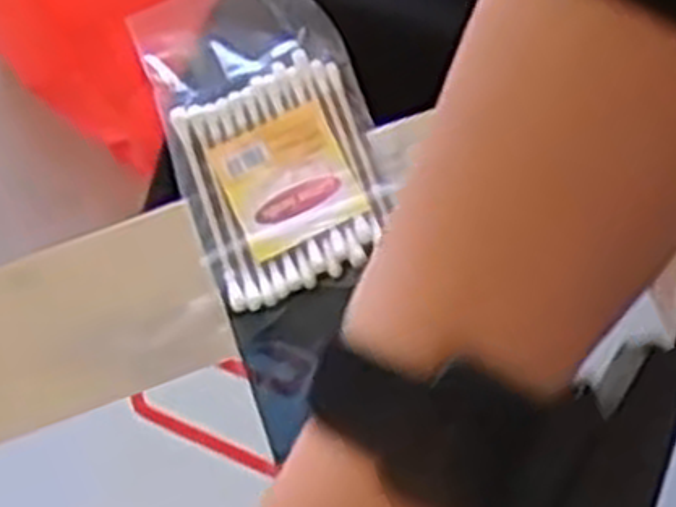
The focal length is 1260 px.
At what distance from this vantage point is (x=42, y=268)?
41.9 cm

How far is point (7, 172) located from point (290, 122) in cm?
61.9

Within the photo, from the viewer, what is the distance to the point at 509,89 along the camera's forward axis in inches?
10.47

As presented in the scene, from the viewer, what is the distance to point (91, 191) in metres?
0.995

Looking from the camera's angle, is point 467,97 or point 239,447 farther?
point 239,447

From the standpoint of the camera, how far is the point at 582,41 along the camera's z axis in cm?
25.7

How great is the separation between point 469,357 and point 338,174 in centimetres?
14.2

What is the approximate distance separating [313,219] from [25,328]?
9.7 centimetres

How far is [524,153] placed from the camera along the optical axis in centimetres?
26.5

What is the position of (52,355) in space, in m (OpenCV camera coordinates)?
(-0.088, 0.031, 0.405)

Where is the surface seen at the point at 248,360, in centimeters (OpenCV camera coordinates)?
(-2.7, 3.3, 39.7)

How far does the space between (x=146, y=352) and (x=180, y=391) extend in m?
0.017

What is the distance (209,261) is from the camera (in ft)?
1.324

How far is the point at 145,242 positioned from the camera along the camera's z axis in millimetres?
416

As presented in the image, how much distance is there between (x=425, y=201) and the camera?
0.901ft

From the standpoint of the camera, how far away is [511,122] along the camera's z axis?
0.266 m

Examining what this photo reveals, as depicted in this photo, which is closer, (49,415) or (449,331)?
(449,331)

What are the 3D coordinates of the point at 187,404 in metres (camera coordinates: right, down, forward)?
(-0.046, 0.046, 0.397)

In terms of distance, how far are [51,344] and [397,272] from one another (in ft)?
0.538

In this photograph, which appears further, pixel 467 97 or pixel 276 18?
pixel 276 18

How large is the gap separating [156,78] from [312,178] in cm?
6.9
